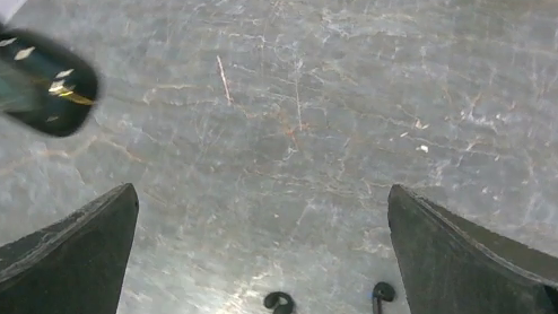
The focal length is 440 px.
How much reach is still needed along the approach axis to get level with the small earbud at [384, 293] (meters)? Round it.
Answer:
0.06 m.
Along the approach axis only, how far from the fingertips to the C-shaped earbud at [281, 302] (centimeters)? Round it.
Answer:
6 cm.
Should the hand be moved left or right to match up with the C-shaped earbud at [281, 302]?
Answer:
Right.
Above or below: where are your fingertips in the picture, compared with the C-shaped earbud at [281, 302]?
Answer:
Above.
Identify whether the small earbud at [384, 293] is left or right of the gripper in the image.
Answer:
Right.
